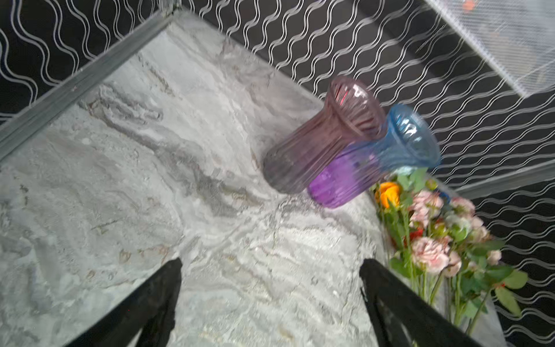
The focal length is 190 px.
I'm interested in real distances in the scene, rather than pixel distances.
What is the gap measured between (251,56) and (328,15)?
219 mm

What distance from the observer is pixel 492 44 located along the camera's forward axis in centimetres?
33.1

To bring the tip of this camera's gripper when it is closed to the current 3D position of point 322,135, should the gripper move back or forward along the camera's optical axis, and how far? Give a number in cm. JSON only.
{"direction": "forward", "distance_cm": 17.7}

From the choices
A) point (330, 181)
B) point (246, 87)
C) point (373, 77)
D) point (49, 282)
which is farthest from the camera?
point (373, 77)

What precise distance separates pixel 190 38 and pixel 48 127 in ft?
1.088

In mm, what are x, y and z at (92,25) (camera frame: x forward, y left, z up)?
(352, 330, 236)

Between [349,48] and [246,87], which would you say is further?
[349,48]

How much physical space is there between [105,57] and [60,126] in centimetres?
17.5

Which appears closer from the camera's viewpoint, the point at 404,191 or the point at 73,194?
the point at 73,194

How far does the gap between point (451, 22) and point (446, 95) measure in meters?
0.295

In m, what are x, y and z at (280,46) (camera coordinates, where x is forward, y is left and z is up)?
(0.555, -0.019, 0.317)

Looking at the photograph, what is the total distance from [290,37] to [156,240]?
543mm

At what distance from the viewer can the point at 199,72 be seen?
0.441m

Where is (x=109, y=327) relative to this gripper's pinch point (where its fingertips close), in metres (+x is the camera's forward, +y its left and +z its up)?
(-0.035, 0.051, 0.003)

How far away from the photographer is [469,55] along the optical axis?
47.0 centimetres

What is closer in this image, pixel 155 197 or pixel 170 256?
pixel 170 256

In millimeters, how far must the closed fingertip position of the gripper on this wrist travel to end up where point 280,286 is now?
266

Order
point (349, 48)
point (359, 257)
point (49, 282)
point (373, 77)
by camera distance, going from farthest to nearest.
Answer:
point (373, 77) > point (349, 48) > point (359, 257) > point (49, 282)

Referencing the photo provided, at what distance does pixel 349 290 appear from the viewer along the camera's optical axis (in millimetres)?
374

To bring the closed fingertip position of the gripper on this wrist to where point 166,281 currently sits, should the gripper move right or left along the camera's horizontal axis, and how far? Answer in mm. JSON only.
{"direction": "left", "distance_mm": 47}

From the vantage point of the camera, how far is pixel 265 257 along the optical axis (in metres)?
0.331

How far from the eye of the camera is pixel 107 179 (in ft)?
0.921

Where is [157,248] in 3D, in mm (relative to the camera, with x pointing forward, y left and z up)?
(271, 163, -110)

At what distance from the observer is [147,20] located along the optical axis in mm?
465

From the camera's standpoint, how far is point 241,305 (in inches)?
11.24

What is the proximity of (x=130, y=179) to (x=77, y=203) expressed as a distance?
6.3 centimetres

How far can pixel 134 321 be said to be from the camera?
0.066 metres
